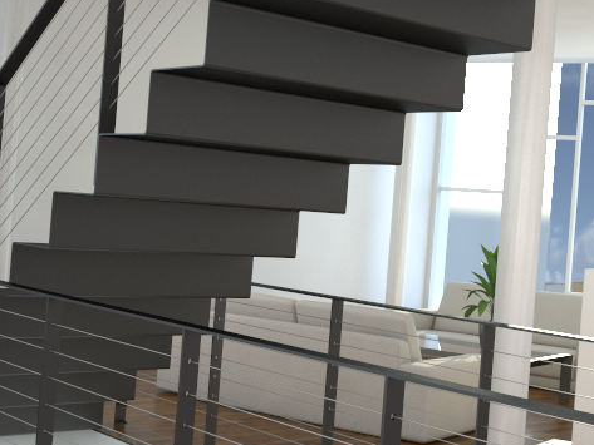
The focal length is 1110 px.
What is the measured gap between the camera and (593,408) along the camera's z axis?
4505mm

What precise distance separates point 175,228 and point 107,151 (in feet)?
1.67

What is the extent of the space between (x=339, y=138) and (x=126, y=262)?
0.89 meters

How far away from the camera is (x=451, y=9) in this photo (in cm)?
288

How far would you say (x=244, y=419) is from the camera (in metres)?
5.23

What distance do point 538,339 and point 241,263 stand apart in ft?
12.6

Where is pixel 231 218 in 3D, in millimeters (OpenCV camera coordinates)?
(-213, -13, 3683)

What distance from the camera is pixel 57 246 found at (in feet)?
10.8

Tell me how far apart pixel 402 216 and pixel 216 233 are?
213 inches

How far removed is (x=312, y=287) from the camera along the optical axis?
334 inches

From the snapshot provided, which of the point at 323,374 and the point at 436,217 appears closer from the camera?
the point at 323,374

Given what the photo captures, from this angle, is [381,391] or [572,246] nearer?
[381,391]

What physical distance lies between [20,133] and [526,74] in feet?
10.3

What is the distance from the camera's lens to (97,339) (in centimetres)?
423

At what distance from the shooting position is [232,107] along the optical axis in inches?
121

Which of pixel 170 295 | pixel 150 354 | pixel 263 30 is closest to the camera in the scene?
pixel 263 30

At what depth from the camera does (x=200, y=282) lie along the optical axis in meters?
3.92

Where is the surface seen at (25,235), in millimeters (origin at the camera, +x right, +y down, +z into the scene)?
(-1478, 67, 6180)

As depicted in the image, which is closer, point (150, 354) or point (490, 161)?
point (150, 354)

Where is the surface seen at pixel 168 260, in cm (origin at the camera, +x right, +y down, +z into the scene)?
(-43, 13, 383)

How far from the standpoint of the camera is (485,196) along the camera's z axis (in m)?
9.68

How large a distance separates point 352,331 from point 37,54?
2.41 metres

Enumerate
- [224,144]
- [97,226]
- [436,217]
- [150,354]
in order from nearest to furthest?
1. [224,144]
2. [97,226]
3. [150,354]
4. [436,217]
